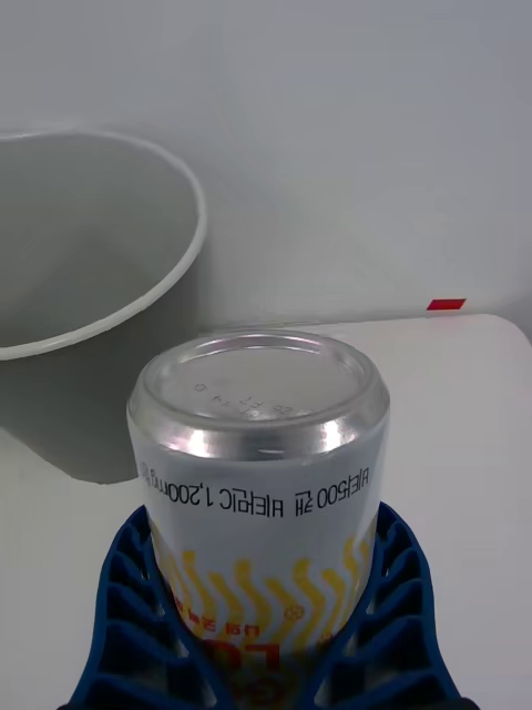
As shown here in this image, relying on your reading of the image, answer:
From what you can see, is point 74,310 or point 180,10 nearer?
point 180,10

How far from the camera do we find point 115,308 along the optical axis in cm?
43.3

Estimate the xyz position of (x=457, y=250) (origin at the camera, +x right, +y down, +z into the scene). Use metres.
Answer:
(0.208, -0.115, 0.460)

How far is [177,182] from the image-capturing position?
11.79 inches

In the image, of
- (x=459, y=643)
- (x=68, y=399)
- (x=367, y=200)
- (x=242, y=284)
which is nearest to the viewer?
(x=68, y=399)

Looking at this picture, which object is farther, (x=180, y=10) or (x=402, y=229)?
(x=402, y=229)

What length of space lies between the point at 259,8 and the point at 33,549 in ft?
1.418

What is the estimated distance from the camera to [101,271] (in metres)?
0.402

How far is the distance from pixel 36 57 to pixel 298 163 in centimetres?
19.7

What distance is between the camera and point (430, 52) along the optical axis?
302 millimetres

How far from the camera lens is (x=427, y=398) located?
46.2cm

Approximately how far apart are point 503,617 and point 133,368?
13.58 inches

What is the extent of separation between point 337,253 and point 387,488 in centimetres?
23.5

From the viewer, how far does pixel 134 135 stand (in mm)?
325

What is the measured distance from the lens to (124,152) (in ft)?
1.037

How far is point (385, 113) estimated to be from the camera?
0.334 m

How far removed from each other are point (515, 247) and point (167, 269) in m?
0.370

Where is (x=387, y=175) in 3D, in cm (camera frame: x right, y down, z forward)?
(11.0, -16.0, 37.9)

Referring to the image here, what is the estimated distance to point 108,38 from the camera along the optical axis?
0.274 m

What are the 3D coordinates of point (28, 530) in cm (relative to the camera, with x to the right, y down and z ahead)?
(-19.8, 14.7, 36.7)

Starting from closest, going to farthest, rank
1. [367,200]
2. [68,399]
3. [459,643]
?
[68,399]
[459,643]
[367,200]

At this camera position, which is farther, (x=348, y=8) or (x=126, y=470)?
(x=126, y=470)

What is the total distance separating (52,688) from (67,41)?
1.432ft
